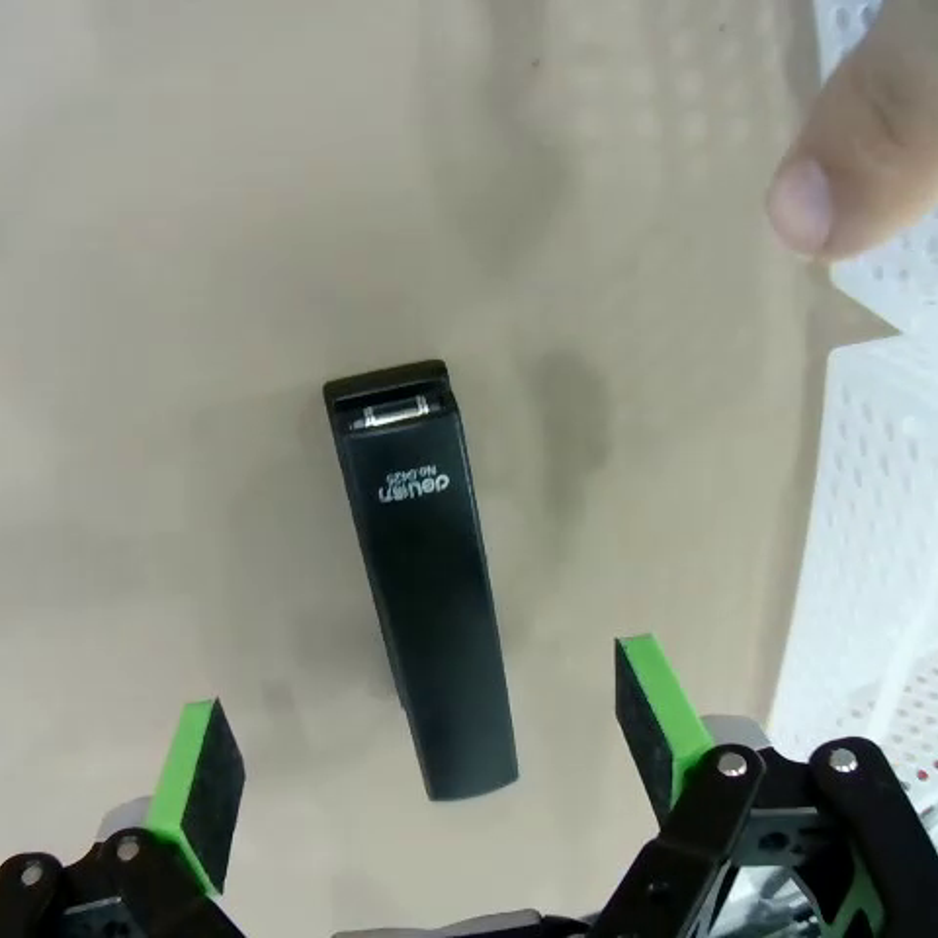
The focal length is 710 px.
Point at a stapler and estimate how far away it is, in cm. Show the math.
Position in the image: (425, 575)
Opposite edges: (373, 596), (487, 568)
Span in the image = √((487 − 373)² + (596 − 568)²) = 117 px
Physical span ≈ 2.8 cm
Distance = focal length × physical span ÷ span in the image = 710 × 2.8 ÷ 117 = 17.0 cm
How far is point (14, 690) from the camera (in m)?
0.217
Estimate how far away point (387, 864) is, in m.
0.295
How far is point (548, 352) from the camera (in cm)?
18.8
